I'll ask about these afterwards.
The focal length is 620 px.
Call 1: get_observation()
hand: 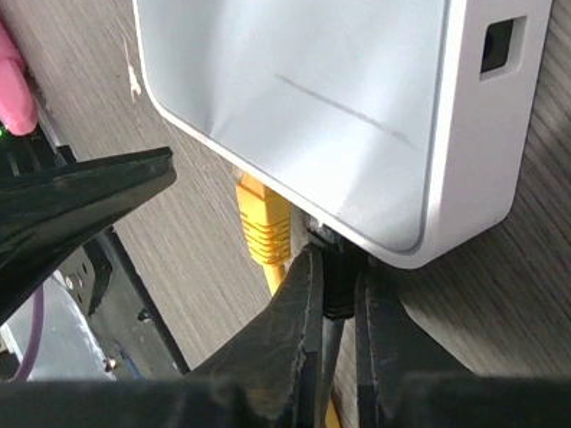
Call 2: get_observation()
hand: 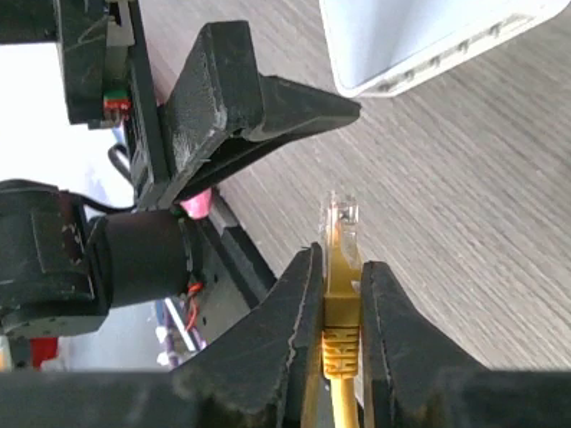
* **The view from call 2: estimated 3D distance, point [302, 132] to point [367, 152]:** 6.4 centimetres
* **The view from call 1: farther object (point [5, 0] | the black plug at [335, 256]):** point [5, 0]
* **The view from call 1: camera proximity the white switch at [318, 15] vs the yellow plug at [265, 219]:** the white switch
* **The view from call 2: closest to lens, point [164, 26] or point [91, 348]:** point [164, 26]
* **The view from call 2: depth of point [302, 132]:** 22.1 centimetres
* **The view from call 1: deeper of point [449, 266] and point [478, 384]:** point [449, 266]
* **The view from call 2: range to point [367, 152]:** 27.8 centimetres
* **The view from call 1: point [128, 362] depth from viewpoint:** 35.8 centimetres
